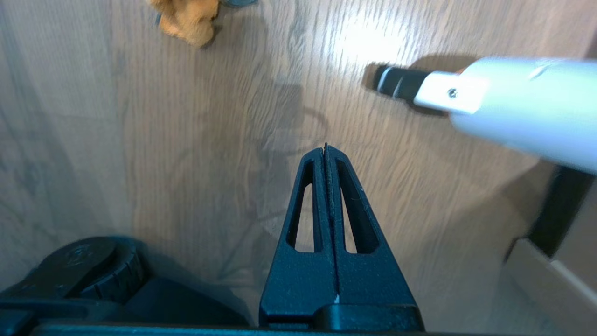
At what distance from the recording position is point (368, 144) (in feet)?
1.329

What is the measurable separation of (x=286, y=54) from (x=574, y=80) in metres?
0.275

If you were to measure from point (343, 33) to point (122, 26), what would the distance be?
269mm

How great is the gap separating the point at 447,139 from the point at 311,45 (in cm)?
21.4

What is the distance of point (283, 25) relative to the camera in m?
0.358

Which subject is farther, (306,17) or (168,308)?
(168,308)

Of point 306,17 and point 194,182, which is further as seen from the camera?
point 194,182

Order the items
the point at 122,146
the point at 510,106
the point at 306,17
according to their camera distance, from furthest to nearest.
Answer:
1. the point at 122,146
2. the point at 306,17
3. the point at 510,106

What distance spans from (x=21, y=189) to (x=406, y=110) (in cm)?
58.1

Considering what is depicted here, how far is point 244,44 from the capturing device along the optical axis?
0.369 meters

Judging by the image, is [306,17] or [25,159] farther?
[25,159]

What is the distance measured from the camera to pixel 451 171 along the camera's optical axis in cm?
41.2

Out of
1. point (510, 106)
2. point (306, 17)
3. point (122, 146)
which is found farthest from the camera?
point (122, 146)

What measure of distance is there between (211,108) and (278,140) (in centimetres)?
9.7

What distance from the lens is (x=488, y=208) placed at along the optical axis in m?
0.431

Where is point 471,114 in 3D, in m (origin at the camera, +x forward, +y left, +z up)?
(0.261, -0.150, 0.049)

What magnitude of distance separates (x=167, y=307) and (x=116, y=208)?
0.555ft

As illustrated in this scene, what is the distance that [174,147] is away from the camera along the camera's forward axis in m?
0.424

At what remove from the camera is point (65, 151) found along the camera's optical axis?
43.6 cm

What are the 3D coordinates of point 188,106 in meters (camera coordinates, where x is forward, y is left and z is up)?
(0.401, 0.147, 0.085)

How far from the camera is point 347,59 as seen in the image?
0.368 meters

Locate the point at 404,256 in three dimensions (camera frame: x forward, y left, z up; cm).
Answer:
(46.8, -16.3, -13.3)

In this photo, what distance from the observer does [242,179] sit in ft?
1.427
